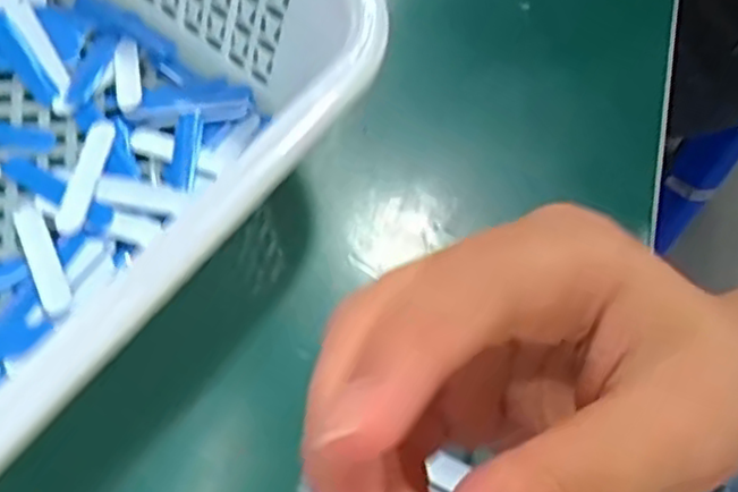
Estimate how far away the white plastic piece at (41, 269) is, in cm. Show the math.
Opposite edges: (22, 206), (61, 315)
Physical span ~ 4.2 cm
Span in the image = sqrt((61 - 22)**2 + (315 - 206)**2) = 116 px
Focal length ~ 770 px
Depth = focal length * physical span / span in the image = 770 * 4.2 / 116 = 27.9 cm
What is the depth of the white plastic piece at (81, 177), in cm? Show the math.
Opposite edges: (107, 119), (63, 235)
Physical span ~ 4.8 cm
Span in the image = sqrt((107 - 63)**2 + (235 - 119)**2) = 124 px
Depth = focal length * physical span / span in the image = 770 * 4.8 / 124 = 29.8 cm
